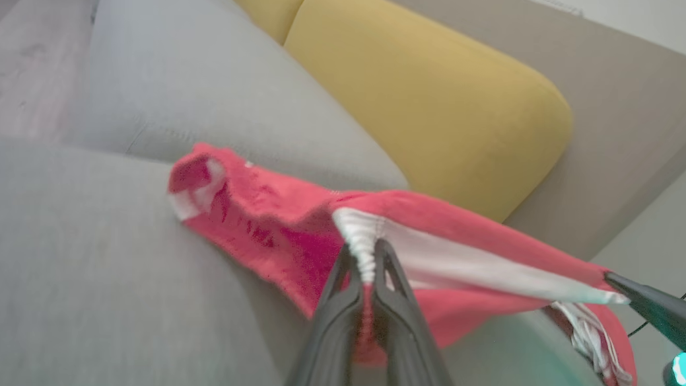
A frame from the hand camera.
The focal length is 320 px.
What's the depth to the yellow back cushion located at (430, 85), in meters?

0.811 m

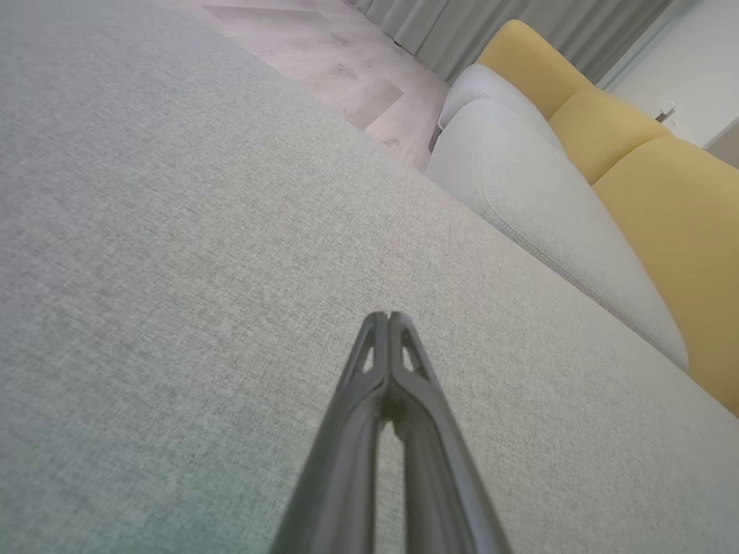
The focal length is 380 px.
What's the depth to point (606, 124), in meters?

1.746 m

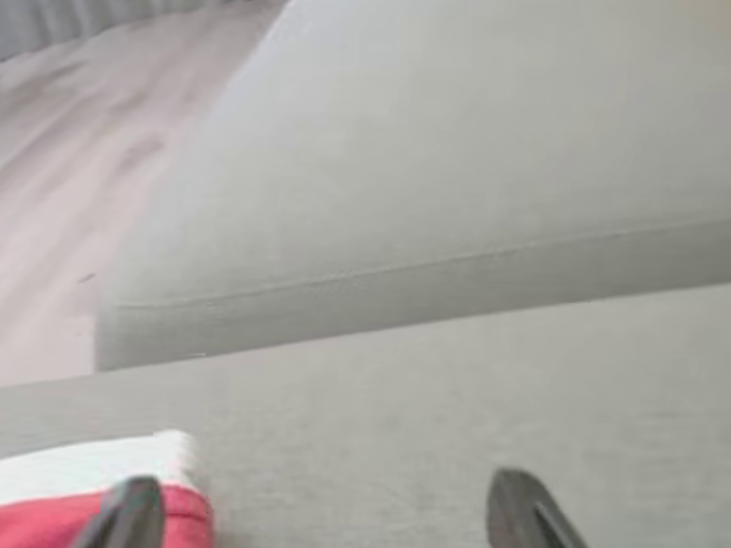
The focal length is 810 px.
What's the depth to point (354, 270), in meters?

0.535 m

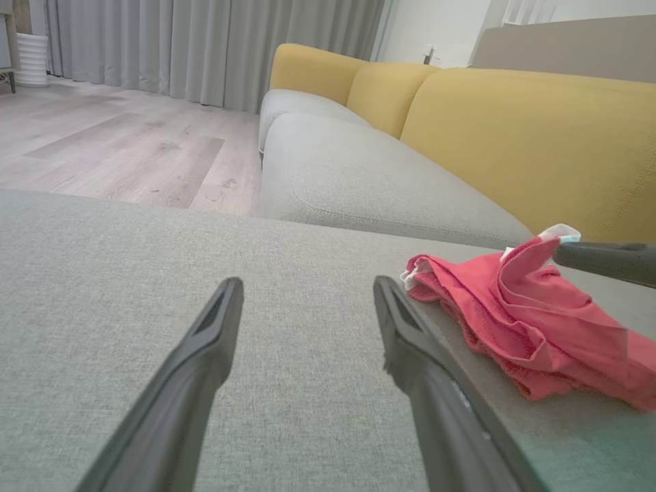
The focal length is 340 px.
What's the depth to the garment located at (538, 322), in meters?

0.215 m

